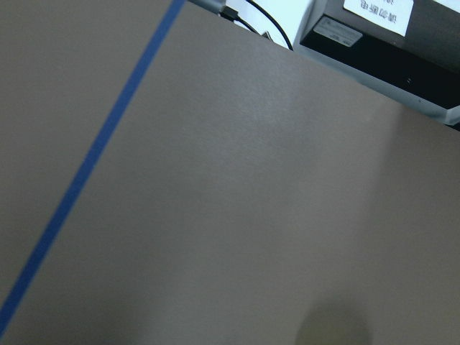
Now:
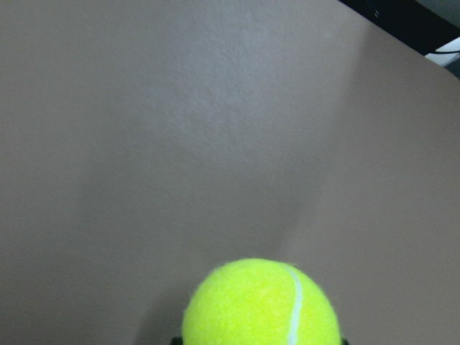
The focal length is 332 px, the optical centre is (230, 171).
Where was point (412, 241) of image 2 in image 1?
[394, 274]
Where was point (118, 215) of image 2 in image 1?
[132, 235]
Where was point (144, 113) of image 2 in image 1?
[161, 142]
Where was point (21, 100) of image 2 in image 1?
[50, 124]
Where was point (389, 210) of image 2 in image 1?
[377, 244]
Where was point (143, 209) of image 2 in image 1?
[154, 231]
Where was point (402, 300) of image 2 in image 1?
[379, 326]
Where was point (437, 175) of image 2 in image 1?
[424, 214]
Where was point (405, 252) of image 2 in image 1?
[387, 283]
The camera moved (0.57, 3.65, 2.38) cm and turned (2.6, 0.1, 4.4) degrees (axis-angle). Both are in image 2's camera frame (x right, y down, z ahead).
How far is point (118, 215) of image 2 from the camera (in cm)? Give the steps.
In image 1: (132, 235)
Lens distortion: small
Corrected for the turn = (132, 235) rotated by (-2.6, -0.1, -4.4) degrees = (136, 258)
Shift in y = 258 − 215 = 43 px
Pixels from centre = 258 − 171 = 87 px
Depth = (focal length × move down − pixels from centre × move ahead) ÷ shift = (332 × 3.65 − 87 × 2.38) ÷ 43 = (1211.8 − 207.06) ÷ 43 = 1004.74 ÷ 43 = 23.4 cm
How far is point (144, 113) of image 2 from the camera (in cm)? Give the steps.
In image 1: (161, 142)
Lens distortion: small
Corrected for the turn = (161, 142) rotated by (-2.6, -0.1, -4.4) degrees = (159, 162)
Shift in y = 162 − 113 = 49 px
Pixels from centre = 162 − 171 = -9 px
Depth = (focal length × move down − pixels from centre × move ahead) ÷ shift = (332 × 3.65 − (-9) × 2.38) ÷ 49 = (1211.8 − (-21.42)) ÷ 49 = 1233.22 ÷ 49 = 25.2 cm
